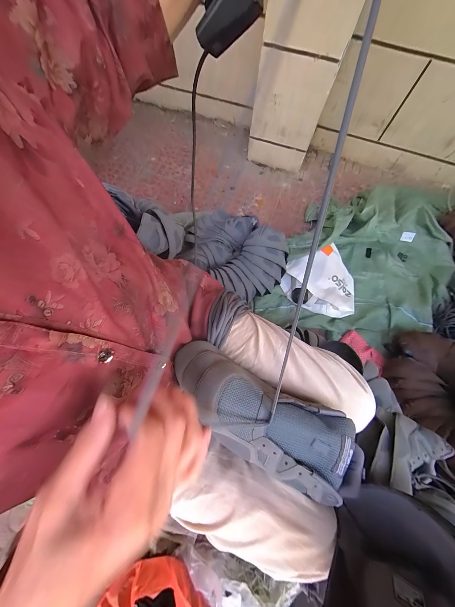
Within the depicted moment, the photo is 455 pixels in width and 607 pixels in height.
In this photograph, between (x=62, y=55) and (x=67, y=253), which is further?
(x=62, y=55)

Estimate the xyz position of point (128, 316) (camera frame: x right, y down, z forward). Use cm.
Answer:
(-10.1, 1.3, 20.9)

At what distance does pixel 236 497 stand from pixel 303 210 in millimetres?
1096

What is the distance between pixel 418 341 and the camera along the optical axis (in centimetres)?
67.3

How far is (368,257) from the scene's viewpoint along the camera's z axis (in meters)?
0.924

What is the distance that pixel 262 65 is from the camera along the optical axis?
0.752 meters

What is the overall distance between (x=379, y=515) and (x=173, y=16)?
0.682 metres

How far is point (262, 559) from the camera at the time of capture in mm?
249

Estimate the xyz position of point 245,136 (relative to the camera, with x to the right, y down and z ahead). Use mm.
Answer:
(94, -858, 1053)

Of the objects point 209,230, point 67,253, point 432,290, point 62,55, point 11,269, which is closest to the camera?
point 11,269

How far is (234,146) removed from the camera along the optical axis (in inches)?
41.96

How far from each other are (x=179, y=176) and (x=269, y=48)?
54.1 centimetres

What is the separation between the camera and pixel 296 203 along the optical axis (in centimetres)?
102.2

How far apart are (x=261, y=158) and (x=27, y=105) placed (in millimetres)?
1102

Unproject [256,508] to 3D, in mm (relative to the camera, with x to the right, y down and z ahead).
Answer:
(36, 253, 253)

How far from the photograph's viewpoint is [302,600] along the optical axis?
32.4 cm

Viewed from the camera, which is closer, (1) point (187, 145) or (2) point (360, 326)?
(2) point (360, 326)

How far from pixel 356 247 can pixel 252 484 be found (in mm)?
1011

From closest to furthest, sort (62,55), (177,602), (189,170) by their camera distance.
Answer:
(62,55) < (177,602) < (189,170)

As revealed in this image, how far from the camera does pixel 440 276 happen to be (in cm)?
89.1

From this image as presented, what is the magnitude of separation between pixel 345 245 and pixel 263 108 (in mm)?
703

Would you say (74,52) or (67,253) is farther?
(74,52)

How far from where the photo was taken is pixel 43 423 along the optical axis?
0.516 ft
